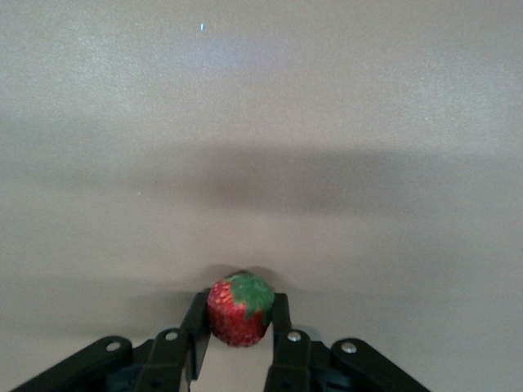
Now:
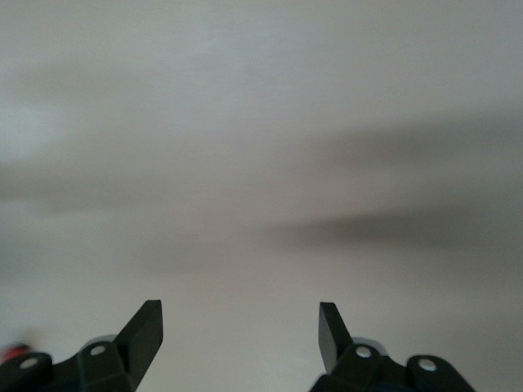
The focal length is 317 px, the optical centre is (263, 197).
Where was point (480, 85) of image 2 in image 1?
[75, 238]
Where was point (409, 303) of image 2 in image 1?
out of view
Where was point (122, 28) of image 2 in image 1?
out of view
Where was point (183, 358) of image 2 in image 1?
out of view
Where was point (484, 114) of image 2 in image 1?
[84, 283]
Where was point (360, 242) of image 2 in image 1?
out of view
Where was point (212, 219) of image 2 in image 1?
out of view
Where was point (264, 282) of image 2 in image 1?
out of view
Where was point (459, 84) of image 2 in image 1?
[41, 229]
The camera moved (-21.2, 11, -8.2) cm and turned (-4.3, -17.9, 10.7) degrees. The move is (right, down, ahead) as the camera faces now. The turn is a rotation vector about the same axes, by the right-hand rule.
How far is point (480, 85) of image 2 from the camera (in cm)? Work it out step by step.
Same point in image 1: (75, 238)
Lens distortion: small
With the camera's turn undone = (75, 238) rotated by (4.3, 17.9, -10.7) degrees = (199, 232)
Parallax in x = 199 − 480 = -281 px
Pixels from centre = 199 − 263 = -64 px
Depth = (focal length × move right − pixels from centre × move ahead) / parallax = (317 × (-21.2) − (-64) × (-8.2)) / (-281) = (-6720.4 − 524.8) / (-281) = -7245.2 / (-281) = 25.8 cm
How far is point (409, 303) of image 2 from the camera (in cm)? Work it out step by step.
Same point in image 1: out of view, so can't triangulate
Depth by eye ≈ 32.6 cm
